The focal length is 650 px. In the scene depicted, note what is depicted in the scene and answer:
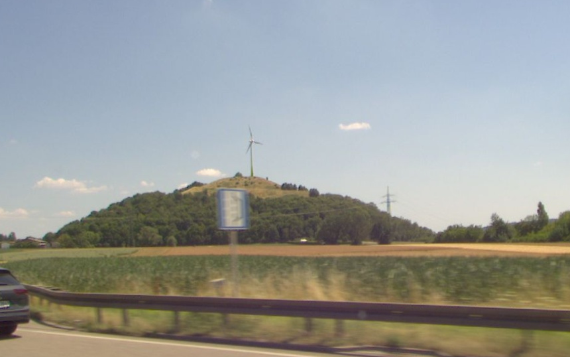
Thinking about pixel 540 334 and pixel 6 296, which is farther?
pixel 6 296

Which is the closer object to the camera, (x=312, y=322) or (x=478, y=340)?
(x=478, y=340)

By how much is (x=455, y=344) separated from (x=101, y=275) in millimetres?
25900

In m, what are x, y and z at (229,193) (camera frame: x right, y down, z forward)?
(-1.15, 0.31, 13.90)

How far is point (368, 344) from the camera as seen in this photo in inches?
421

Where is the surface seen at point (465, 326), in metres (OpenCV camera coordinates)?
(2.71, 2.12, 9.41)

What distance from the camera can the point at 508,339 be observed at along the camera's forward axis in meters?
9.89

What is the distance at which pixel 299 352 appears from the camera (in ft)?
35.0

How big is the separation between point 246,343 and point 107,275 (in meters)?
20.7

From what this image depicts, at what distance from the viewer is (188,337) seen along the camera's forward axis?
41.1 feet

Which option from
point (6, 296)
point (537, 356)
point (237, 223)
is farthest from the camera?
point (237, 223)

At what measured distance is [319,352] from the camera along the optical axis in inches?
420

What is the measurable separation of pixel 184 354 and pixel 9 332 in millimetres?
5456

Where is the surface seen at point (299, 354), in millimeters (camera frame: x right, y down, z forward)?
(245, 2755, 10441)

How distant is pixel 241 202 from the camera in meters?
14.1

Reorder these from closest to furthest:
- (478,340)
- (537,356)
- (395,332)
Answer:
1. (537,356)
2. (478,340)
3. (395,332)

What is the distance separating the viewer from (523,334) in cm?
1049

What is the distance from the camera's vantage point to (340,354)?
10471 millimetres

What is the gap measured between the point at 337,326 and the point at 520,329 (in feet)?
12.0

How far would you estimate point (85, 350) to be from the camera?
11217mm

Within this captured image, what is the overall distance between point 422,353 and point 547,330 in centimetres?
211

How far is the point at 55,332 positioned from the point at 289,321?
16.5 ft

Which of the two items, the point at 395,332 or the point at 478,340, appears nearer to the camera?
the point at 478,340
